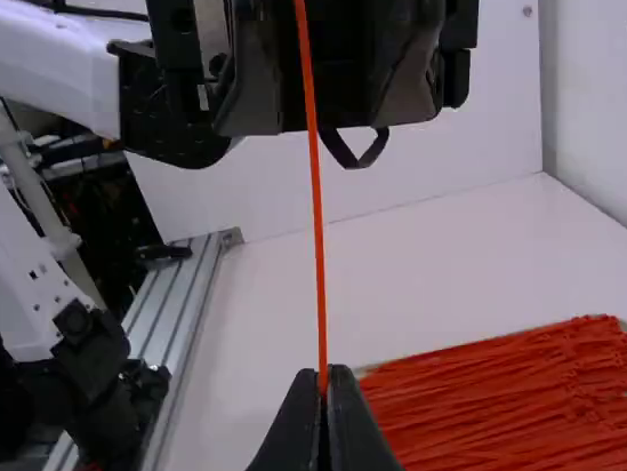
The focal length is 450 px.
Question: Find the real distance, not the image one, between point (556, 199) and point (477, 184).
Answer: approx 15.0 cm

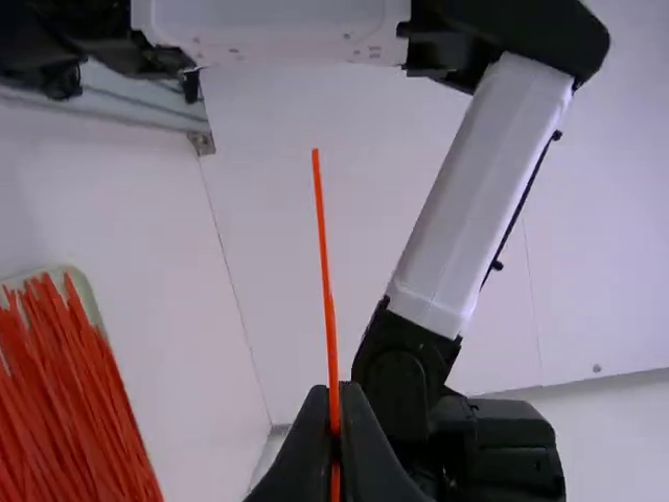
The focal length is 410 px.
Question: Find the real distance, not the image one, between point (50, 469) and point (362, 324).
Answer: approx 59.5 cm

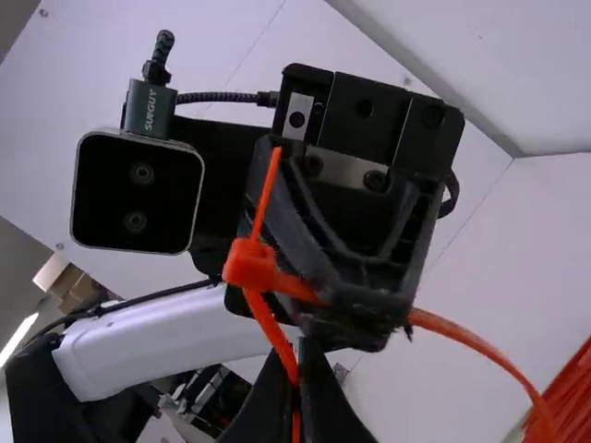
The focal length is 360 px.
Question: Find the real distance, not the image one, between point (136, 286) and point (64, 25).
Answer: approx 55.2 cm

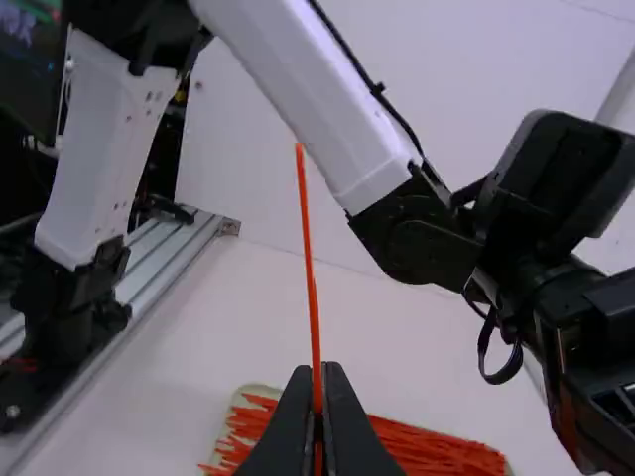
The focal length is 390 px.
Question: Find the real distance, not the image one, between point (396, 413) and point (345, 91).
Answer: approx 46.1 cm

